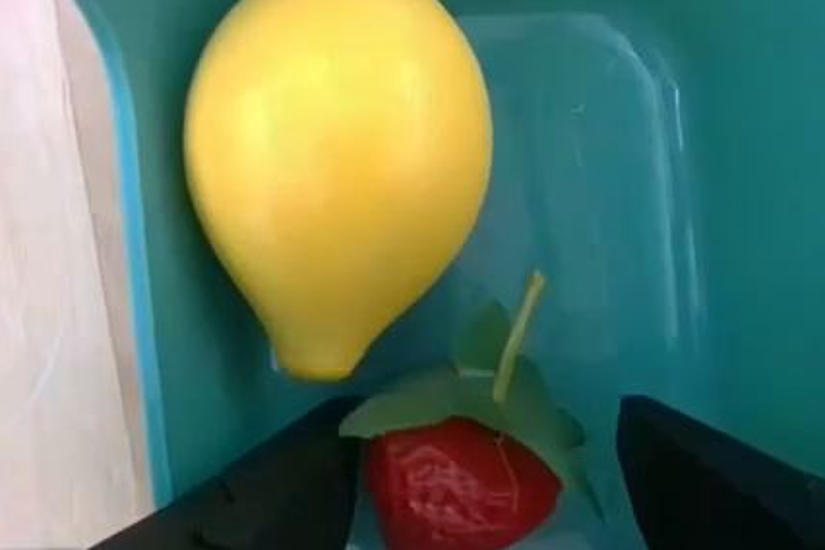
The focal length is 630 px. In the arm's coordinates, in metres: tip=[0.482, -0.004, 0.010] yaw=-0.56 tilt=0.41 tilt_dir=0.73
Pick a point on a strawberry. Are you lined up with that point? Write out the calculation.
Strawberry: pixel (458, 488)
Going straight down, the gripper lands at: (494, 428)
Offset right in the picture ≈ -0.009 m
Offset up in the picture ≈ -0.007 m
Picture right, in the arm's axes = (cos(yaw), sin(yaw)) = (cos(-0.56), sin(-0.56)) = (0.847, -0.531)
Picture up, in the arm's axes = (-sin(yaw), cos(yaw)) = (0.531, 0.847)
Move = offset right · picture right + offset up · picture up = -0.009 · (0.847, -0.531) + (-0.007) · (0.531, 0.847) = (-0.011, -0.001) m
Goal = tip + move = (0.482, -0.004) + (-0.011, -0.001) = (0.471, -0.005) m
Length of the move = √((-0.011)² + (-0.001)²) = 0.011 m
Lined up (within 0.02 m)? 0.011 < 0.02, so yes
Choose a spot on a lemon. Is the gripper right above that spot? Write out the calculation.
Lemon: pixel (339, 159)
Going straight down, the gripper lands at: (494, 428)
Offset right in the picture ≈ -0.027 m
Offset up in the picture ≈ 0.039 m
Picture right, in the arm's axes = (cos(yaw), sin(yaw)) = (cos(-0.56), sin(-0.56)) = (0.847, -0.531)
Picture up, in the arm's axes = (-sin(yaw), cos(yaw)) = (0.531, 0.847)
Move = offset right · picture right + offset up · picture up = -0.027 · (0.847, -0.531) + 0.039 · (0.531, 0.847) = (-0.002, 0.047) m
Goal = tip + move = (0.482, -0.004) + (-0.002, 0.047) = (0.480, 0.043) m
Length of the move = √((-0.002)² + 0.047²) = 0.047 m
Lined up (within 0.02 m)? 0.047 ≥ 0.02, so no
